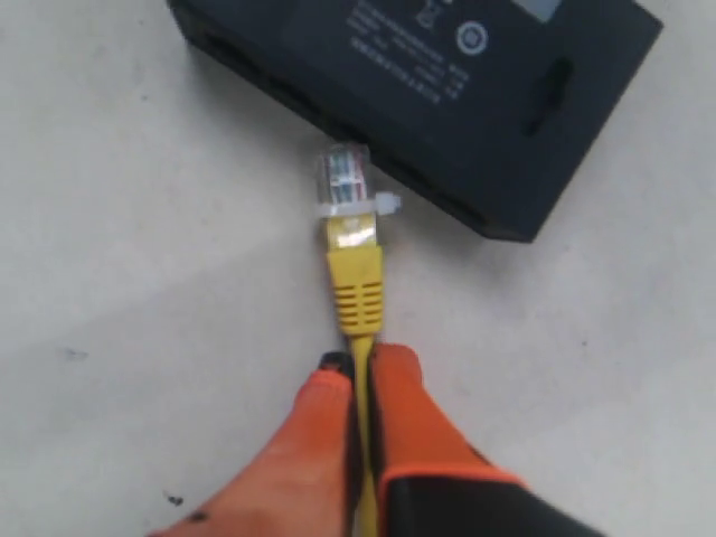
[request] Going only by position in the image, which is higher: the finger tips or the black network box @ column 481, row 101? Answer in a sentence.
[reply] The black network box @ column 481, row 101 is higher in the image.
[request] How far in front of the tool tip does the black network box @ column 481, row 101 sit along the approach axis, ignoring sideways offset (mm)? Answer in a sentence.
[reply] The forward offset of the black network box @ column 481, row 101 from the gripper's fingertips along the tool axis is 5 mm.
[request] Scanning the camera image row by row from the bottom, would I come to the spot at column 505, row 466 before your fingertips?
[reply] Yes.
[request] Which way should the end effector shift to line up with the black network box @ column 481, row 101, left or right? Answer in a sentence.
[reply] To bring the tool in line with the black network box @ column 481, row 101, nudge it right.
